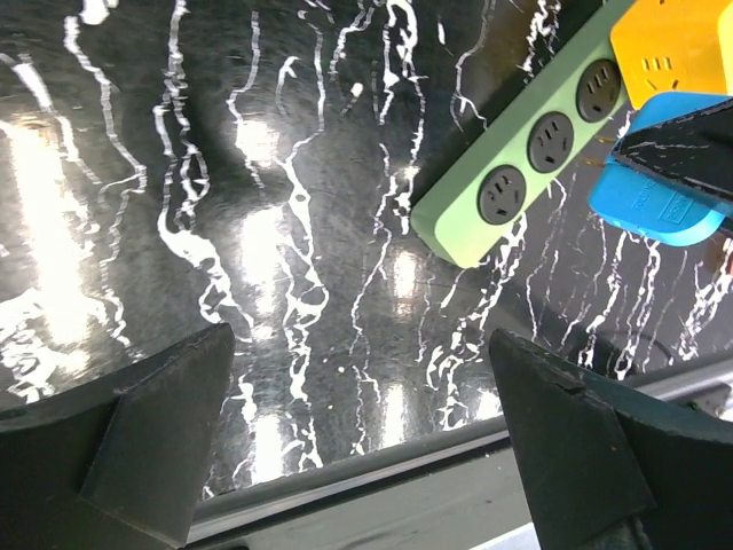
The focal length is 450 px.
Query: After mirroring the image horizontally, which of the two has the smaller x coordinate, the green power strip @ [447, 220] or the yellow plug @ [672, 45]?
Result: The yellow plug.
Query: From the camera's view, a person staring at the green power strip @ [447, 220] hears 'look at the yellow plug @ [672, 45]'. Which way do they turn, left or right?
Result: Right.
